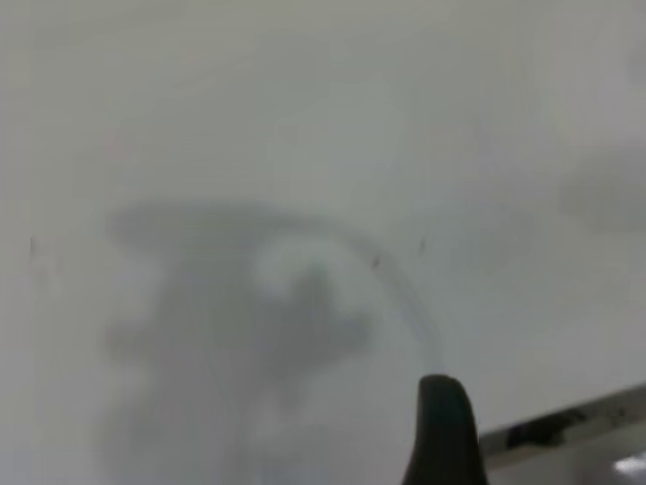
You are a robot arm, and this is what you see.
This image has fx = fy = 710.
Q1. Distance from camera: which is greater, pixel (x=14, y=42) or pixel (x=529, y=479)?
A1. Pixel (x=529, y=479)

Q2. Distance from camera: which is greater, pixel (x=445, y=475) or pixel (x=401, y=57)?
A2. Pixel (x=401, y=57)

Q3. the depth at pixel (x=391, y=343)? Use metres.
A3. Approx. 0.477m

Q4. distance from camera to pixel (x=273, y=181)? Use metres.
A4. Approx. 0.466m

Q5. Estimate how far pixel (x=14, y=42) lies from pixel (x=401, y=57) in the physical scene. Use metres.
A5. Approx. 0.240m

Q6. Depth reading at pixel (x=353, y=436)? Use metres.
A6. Approx. 0.476m

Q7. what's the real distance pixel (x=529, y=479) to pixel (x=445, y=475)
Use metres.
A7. Approx. 0.798m

